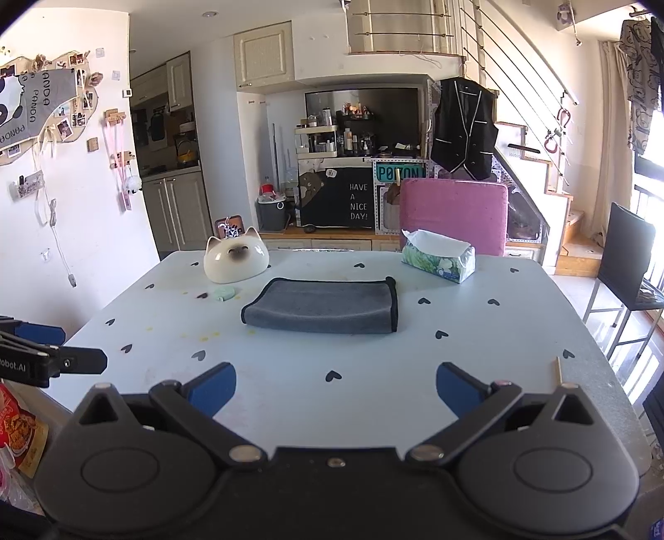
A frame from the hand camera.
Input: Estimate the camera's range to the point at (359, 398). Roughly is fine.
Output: 0.43 m
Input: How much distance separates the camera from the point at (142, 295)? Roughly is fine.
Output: 0.73 m
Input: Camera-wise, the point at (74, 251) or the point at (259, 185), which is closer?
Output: the point at (74, 251)
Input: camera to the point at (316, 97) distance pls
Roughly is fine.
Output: 2.26 m
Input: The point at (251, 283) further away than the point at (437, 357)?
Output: yes
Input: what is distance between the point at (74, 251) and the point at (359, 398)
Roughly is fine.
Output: 1.30 m
